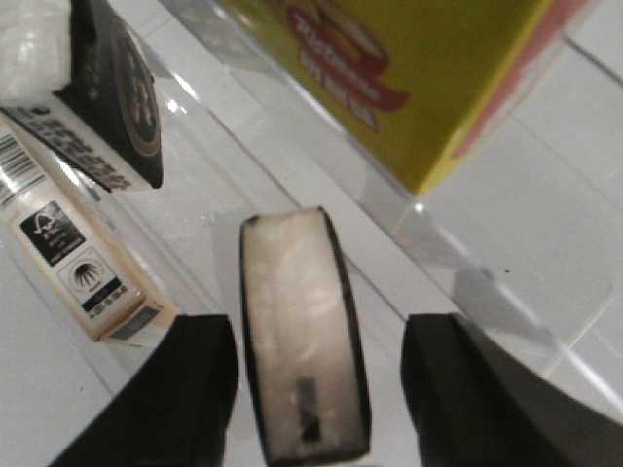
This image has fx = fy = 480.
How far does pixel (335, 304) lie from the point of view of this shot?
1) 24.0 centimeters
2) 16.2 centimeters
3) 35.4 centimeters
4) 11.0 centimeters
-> 4)
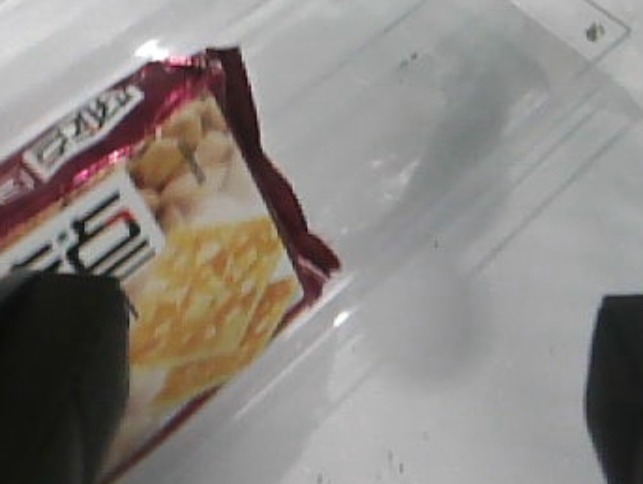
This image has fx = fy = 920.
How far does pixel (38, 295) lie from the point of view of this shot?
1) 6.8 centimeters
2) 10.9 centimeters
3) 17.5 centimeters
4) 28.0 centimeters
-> 2)
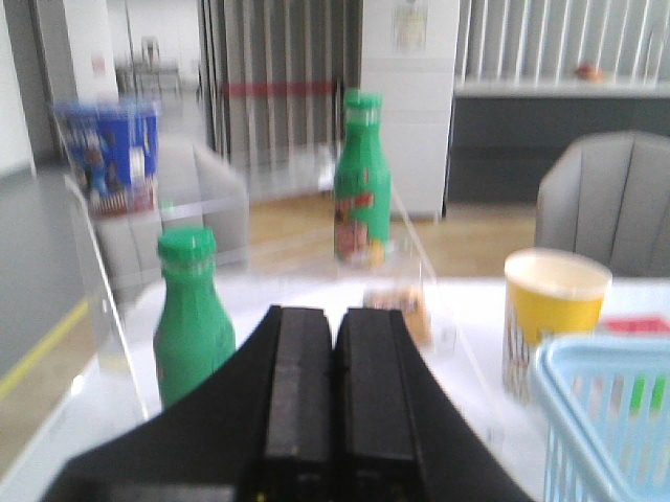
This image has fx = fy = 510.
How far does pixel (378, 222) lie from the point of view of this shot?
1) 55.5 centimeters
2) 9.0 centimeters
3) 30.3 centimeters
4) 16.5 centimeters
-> 1)
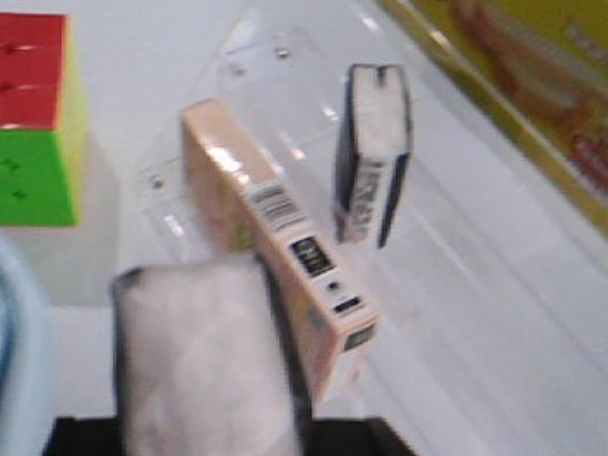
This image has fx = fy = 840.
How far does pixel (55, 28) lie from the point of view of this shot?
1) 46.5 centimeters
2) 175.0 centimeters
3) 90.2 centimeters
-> 1)
